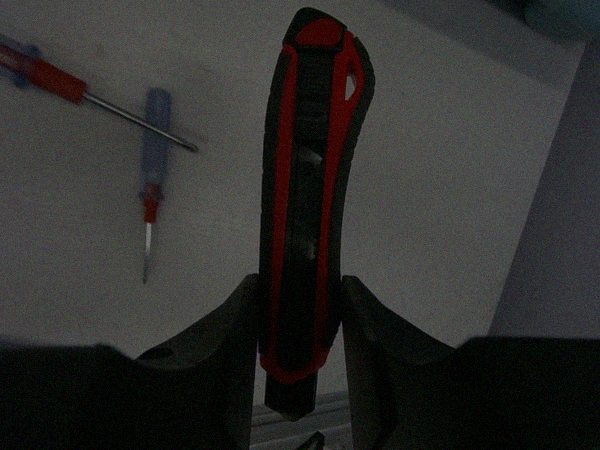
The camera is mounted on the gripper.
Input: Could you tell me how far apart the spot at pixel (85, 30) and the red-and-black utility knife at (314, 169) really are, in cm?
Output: Just about 17.4 cm.
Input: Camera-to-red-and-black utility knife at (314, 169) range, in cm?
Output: Looks like 12.5 cm.
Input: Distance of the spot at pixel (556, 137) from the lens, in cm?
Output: About 44.8 cm from the camera.
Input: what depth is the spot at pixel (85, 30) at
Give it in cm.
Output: It's about 20.4 cm away.
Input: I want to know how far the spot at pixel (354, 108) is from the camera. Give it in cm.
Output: Approximately 12.3 cm.
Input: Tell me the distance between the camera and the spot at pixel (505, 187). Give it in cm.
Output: The depth is 41.2 cm.
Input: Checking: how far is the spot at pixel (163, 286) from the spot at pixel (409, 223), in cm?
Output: 22.9 cm
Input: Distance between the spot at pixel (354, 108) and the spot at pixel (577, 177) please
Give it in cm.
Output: The distance is about 43.8 cm.
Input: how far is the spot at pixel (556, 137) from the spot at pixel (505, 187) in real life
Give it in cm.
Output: That's roughly 11.1 cm.
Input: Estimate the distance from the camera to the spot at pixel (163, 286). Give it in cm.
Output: It's 26.5 cm away.
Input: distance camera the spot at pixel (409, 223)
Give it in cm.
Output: Approximately 35.9 cm.
